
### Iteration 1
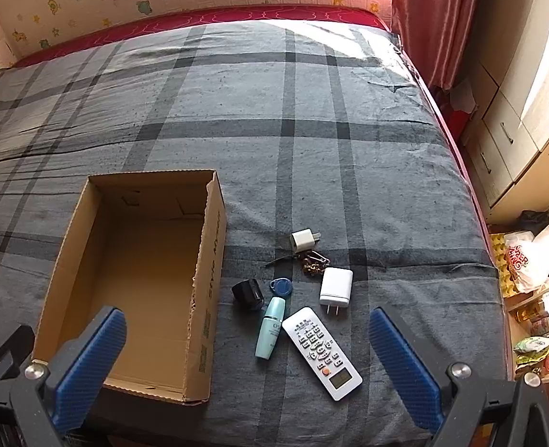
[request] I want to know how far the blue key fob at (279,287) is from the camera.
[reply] Roughly 0.42 meters.

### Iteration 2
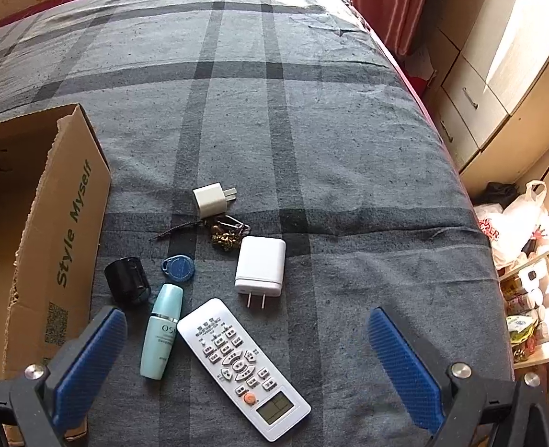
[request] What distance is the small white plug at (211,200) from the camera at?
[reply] Approximately 0.29 meters.
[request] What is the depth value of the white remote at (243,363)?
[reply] 0.22 meters from the camera.
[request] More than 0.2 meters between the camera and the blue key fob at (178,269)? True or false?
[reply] True

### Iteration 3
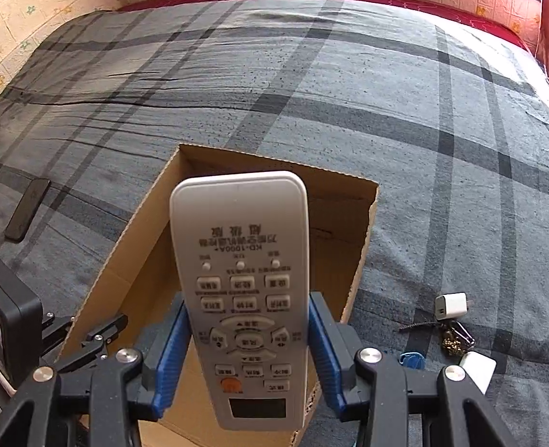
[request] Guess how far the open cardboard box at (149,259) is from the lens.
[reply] Roughly 0.30 meters from the viewpoint.
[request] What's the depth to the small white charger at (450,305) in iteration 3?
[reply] Approximately 0.27 meters.
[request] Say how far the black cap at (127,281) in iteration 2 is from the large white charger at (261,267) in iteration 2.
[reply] Looks like 0.12 meters.
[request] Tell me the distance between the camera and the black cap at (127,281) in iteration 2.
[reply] 0.23 meters.
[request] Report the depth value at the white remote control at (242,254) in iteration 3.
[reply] The white remote control at (242,254) in iteration 3 sits about 0.10 meters away.
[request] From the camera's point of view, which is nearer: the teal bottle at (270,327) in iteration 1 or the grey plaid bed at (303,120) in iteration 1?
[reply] The teal bottle, by the look of it.
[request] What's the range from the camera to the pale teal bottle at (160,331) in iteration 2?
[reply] About 0.22 meters from the camera.
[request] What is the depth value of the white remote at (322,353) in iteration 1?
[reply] The camera is 0.36 meters from the white remote at (322,353) in iteration 1.
